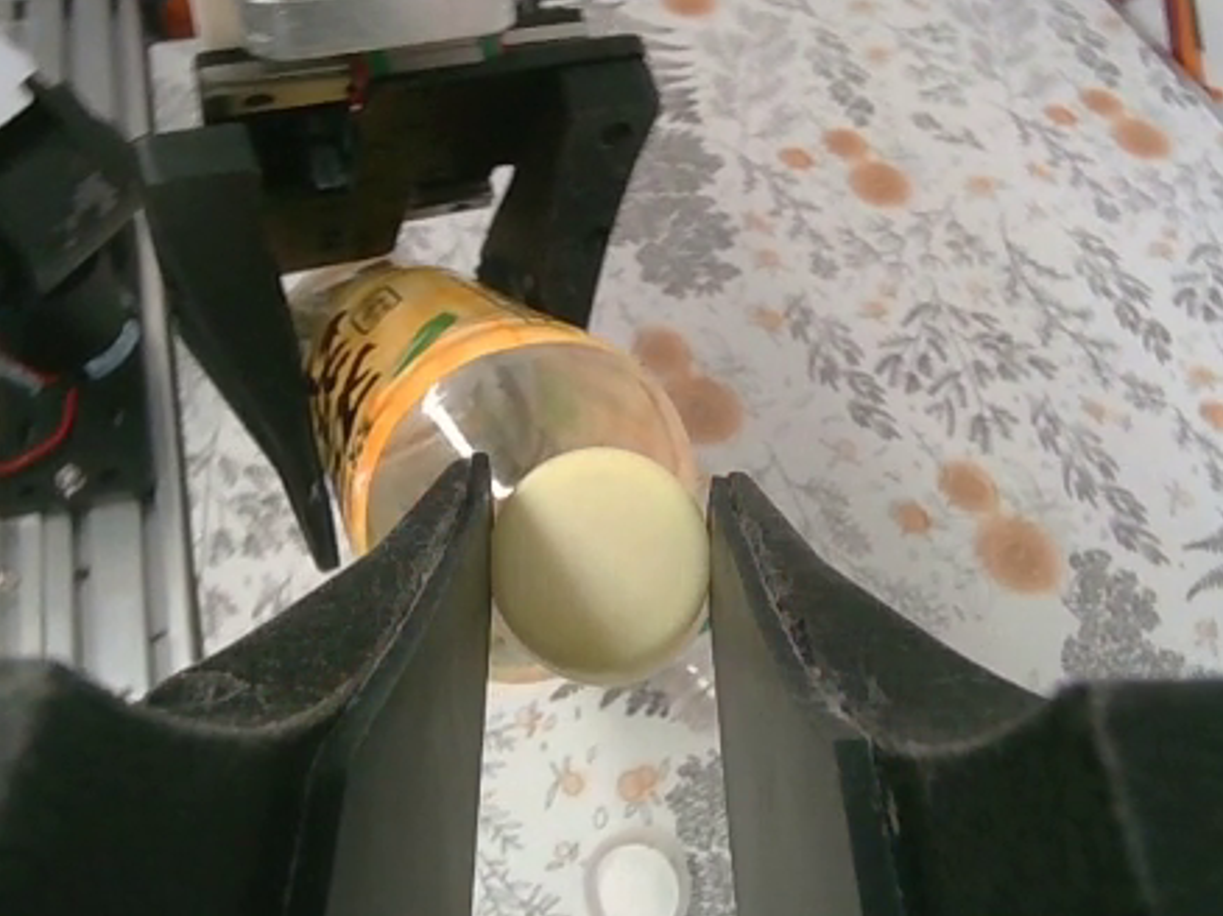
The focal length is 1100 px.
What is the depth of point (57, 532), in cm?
50.1
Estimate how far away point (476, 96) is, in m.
0.228
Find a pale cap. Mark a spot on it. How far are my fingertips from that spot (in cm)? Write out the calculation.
Where the fingertips would meet: pixel (606, 492), depth ≈ 14.9 cm
Pale cap: pixel (596, 565), depth ≈ 14.1 cm
Forward = object depth - fingertip depth = 14.1 - 14.9 = -0.8 cm
Right of the fingertips ≈ -0.1 cm
Down from the fingertips ≈ 0.8 cm
Straight-line distance = sqrt(forward^2 + right^2 + down^2) = sqrt((-0.8)^2 + (-0.1)^2 + 0.8^2) = 1.1 cm
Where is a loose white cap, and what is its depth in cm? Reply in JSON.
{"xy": [635, 889], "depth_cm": 42.9}
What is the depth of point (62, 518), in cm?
50.5
